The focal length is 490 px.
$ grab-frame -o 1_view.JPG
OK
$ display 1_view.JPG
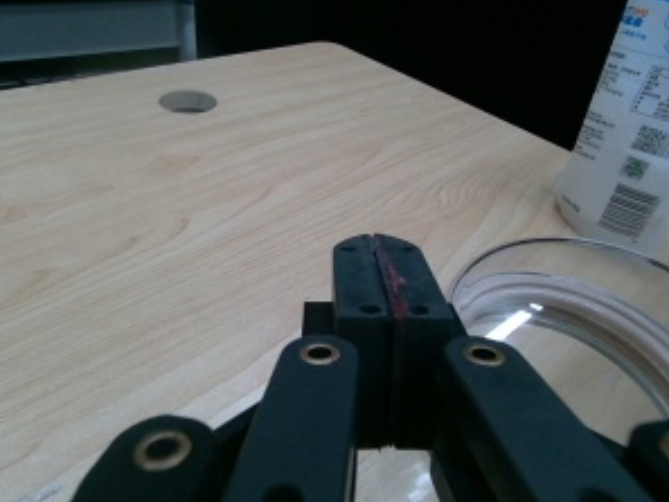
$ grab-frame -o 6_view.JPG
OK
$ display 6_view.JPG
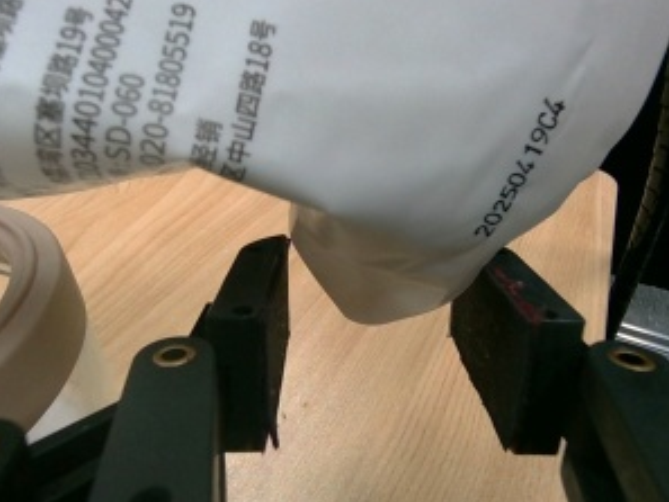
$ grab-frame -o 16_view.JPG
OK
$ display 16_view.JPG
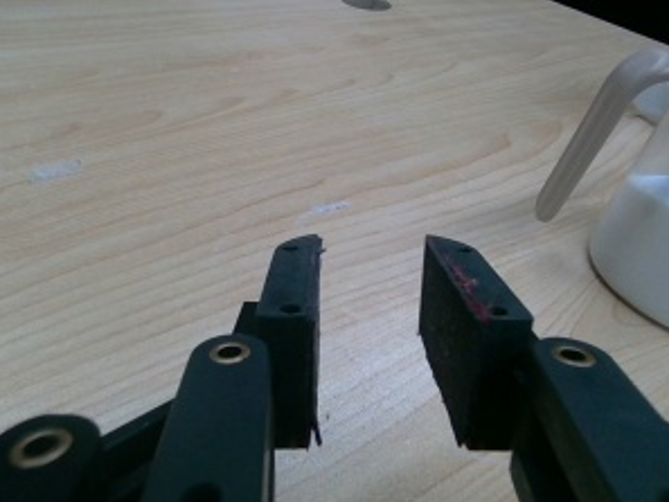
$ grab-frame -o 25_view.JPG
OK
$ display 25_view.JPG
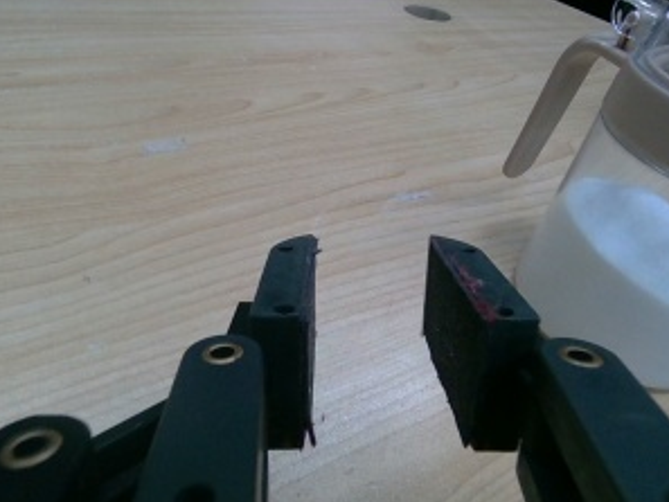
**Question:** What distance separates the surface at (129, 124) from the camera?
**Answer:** 0.251 meters

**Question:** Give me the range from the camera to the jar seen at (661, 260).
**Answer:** 0.149 meters

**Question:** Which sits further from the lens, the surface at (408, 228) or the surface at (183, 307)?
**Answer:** the surface at (408, 228)

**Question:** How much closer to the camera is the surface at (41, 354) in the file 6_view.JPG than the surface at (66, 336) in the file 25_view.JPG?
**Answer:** 0.069 meters

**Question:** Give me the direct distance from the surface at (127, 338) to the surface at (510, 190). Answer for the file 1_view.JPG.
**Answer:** 0.295 meters

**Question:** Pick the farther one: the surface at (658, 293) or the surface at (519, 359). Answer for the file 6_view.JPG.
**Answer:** the surface at (658, 293)

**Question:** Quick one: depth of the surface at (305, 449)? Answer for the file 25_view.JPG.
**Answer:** 0.138 meters

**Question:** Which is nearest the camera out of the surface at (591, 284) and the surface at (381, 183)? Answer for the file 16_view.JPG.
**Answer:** the surface at (591, 284)

